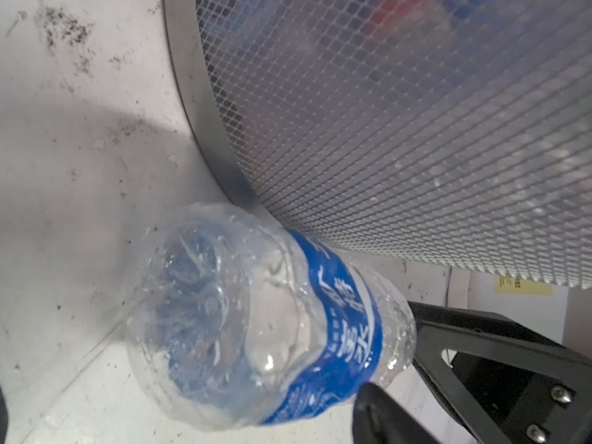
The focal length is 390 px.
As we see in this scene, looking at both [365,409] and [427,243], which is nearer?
[365,409]

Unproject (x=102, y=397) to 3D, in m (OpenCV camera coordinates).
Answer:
(-0.063, 0.054, 0.119)

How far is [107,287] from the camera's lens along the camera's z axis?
0.394ft

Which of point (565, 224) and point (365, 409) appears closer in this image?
point (365, 409)

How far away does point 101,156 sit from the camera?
0.118 m

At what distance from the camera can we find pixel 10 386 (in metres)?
0.094

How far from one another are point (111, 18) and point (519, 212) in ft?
0.445

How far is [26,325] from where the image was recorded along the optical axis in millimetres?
97

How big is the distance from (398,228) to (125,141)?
0.100 m

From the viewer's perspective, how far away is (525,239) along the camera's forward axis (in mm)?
134

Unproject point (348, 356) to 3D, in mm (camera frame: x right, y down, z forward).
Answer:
(14, 39, 135)

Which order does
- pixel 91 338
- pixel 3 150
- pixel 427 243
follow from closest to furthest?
pixel 3 150, pixel 91 338, pixel 427 243

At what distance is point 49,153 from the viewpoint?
0.102 metres

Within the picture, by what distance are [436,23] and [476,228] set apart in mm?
61

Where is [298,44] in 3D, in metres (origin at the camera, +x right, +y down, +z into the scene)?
(0.000, -0.050, 0.117)

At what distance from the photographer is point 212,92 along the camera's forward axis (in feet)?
0.459

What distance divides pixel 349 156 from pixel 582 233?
0.059m

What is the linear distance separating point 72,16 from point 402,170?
4.41 inches

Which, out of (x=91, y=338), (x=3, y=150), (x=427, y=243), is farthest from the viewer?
(x=427, y=243)

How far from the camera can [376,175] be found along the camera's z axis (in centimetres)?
13.2

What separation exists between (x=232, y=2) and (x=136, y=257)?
0.089 meters

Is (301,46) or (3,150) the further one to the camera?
(301,46)

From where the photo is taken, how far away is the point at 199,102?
14.4 cm
